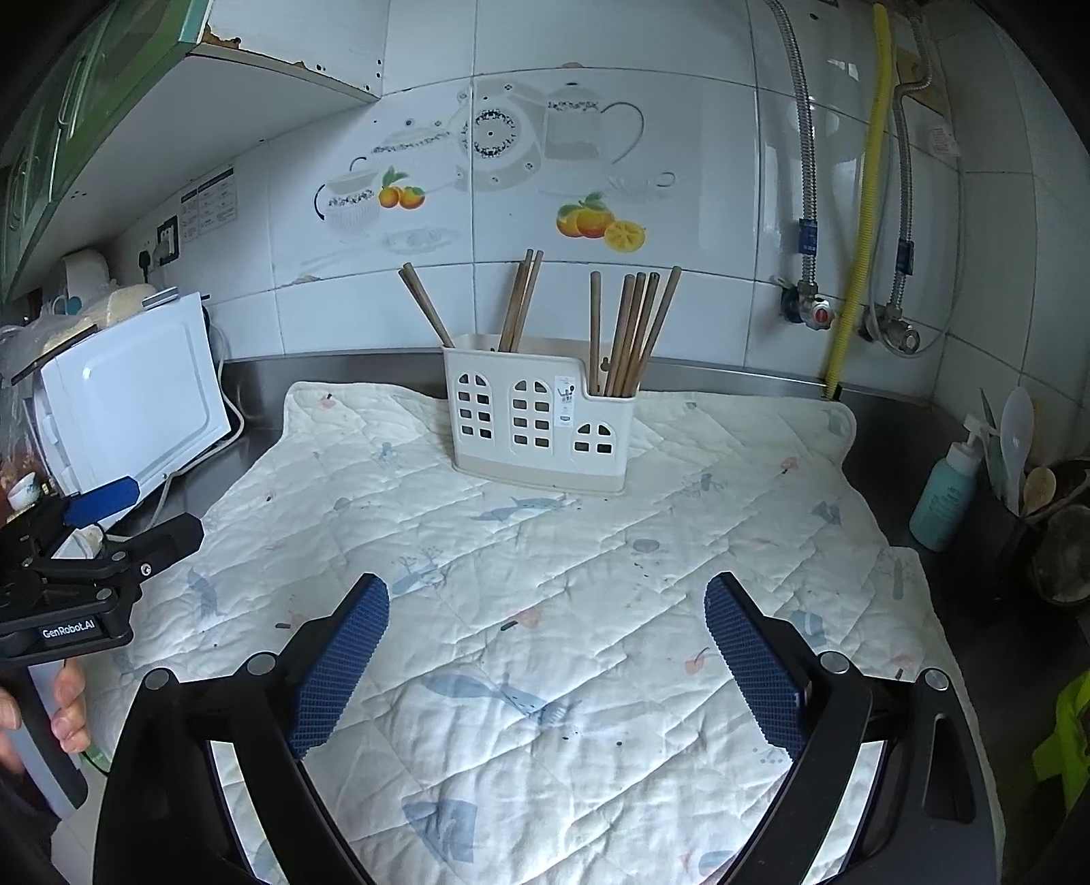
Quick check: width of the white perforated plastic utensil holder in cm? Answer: 18.6 centimetres
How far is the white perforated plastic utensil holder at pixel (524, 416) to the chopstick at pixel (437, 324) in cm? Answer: 12.6 centimetres
